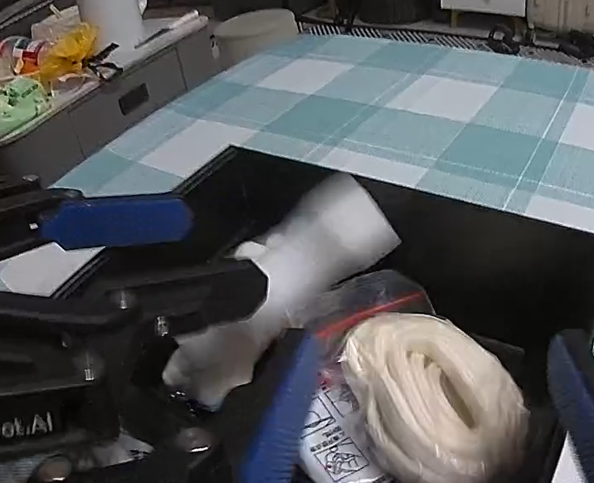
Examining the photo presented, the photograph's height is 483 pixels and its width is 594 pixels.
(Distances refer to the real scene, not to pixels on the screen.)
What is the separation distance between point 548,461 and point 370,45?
51.2 cm

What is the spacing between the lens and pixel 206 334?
182mm

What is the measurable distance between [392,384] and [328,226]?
5.8cm

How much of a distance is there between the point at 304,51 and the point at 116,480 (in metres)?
0.533

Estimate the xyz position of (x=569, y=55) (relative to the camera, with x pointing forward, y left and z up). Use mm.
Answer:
(1497, -918, 655)

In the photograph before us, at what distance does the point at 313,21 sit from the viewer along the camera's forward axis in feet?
6.992

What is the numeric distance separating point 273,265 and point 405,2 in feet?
6.573

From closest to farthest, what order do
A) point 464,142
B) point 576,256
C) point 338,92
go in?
1. point 576,256
2. point 464,142
3. point 338,92

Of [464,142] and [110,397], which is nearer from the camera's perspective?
[110,397]

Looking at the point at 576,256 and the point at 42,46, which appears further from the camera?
the point at 42,46

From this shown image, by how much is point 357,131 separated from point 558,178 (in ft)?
0.509

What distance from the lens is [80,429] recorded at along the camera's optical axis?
98mm

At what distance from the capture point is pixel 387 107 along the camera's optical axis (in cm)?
40.5

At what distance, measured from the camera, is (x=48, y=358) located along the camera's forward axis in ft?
0.332

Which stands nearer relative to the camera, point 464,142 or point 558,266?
point 558,266

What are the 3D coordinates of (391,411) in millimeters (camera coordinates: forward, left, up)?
(144, -26, -51)

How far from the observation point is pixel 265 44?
1.570 m

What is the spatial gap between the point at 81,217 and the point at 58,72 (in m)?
0.841

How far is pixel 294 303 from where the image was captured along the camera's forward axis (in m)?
0.175

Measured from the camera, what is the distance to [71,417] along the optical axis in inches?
3.86

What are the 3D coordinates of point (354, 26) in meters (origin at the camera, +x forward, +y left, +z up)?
(2.000, -0.209, 0.895)

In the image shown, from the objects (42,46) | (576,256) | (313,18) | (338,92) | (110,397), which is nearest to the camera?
(110,397)

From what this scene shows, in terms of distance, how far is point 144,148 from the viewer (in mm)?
422
